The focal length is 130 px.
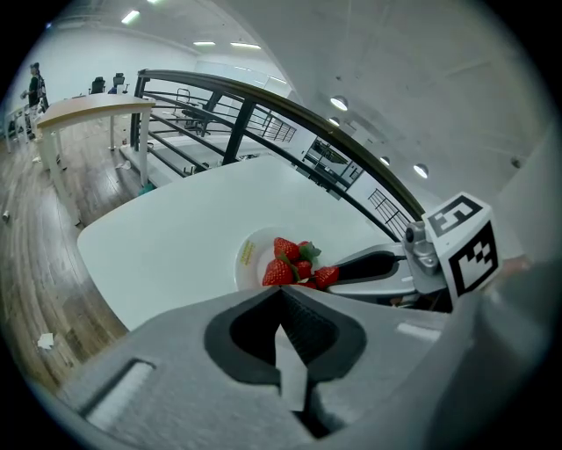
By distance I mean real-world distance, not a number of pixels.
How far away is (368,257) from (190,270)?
21.8 centimetres

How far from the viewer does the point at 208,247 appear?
0.489 ft

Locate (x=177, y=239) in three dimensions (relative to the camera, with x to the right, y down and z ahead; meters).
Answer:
(-0.119, 0.022, 0.134)

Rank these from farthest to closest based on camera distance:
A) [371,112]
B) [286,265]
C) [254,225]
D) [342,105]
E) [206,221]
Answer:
[371,112], [342,105], [254,225], [206,221], [286,265]

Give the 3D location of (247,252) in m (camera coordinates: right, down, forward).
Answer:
(-0.038, 0.038, 0.155)

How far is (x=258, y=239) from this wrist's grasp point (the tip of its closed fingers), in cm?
8.1

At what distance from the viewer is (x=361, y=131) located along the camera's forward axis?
477.6cm

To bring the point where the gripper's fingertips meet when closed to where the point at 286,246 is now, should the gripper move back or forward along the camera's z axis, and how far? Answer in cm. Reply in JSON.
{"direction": "forward", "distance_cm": 5.2}

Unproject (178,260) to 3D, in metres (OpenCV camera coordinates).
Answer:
(-0.107, 0.043, 0.120)

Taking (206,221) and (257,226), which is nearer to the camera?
(206,221)

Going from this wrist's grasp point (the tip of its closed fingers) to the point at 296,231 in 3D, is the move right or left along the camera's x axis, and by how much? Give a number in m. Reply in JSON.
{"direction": "right", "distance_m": 0.027}

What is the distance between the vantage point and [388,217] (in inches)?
188.71

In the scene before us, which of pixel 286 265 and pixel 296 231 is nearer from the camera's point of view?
pixel 286 265

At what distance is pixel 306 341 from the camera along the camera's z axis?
67 mm

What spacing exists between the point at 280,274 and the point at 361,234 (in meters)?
0.418

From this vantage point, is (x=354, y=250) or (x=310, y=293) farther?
(x=354, y=250)

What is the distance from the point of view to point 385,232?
24.87 inches

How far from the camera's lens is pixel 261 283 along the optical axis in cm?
13.5

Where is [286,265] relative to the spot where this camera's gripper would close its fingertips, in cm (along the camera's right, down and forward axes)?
(0.1, -0.3, 3.3)

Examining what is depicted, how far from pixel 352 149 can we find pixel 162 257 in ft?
2.246

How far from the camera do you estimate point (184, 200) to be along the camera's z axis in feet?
0.570

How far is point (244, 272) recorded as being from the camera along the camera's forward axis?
137 millimetres

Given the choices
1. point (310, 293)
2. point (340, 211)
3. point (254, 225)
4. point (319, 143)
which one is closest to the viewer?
point (310, 293)

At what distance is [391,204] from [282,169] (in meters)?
7.118

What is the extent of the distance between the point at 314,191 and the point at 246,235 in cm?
36.1

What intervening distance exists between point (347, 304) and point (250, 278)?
102mm

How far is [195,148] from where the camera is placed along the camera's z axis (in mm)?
1916
